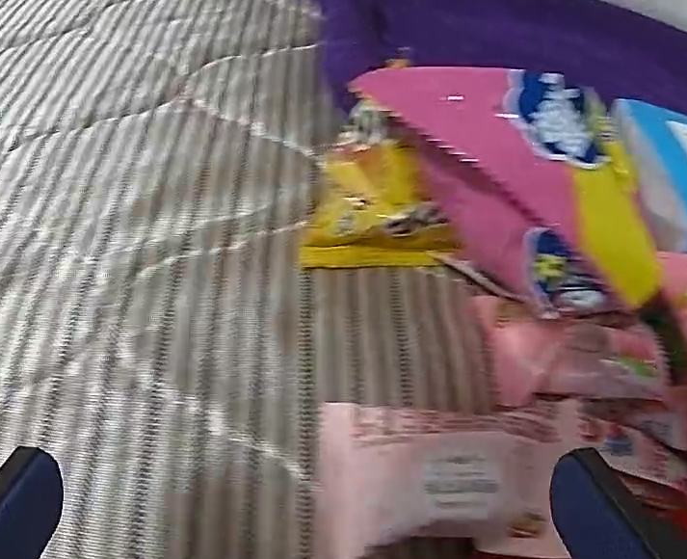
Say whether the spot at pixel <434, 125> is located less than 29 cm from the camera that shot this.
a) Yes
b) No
a
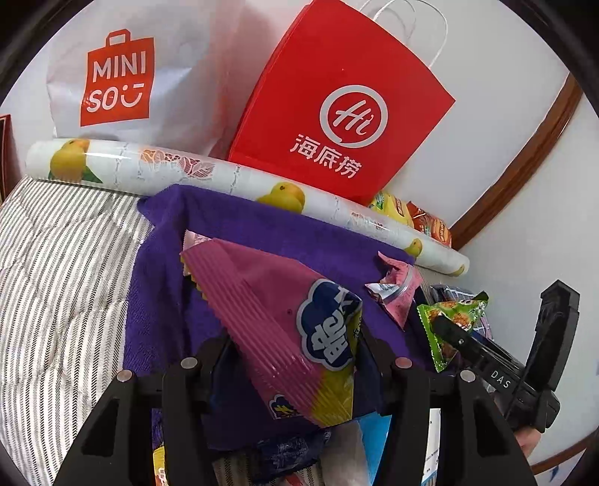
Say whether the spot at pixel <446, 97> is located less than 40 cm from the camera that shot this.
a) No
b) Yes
b
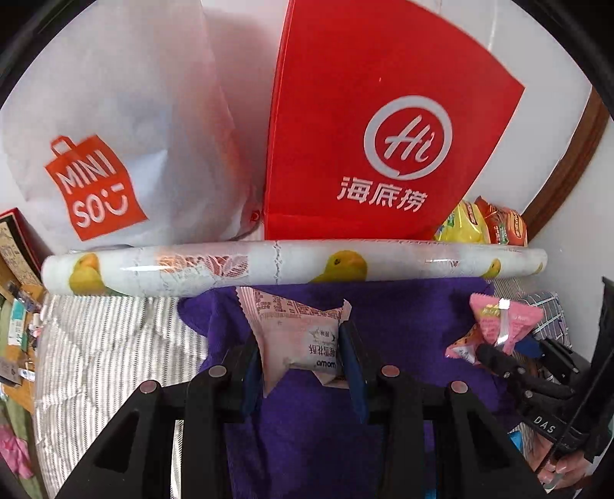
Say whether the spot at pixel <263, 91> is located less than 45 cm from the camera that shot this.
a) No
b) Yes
b
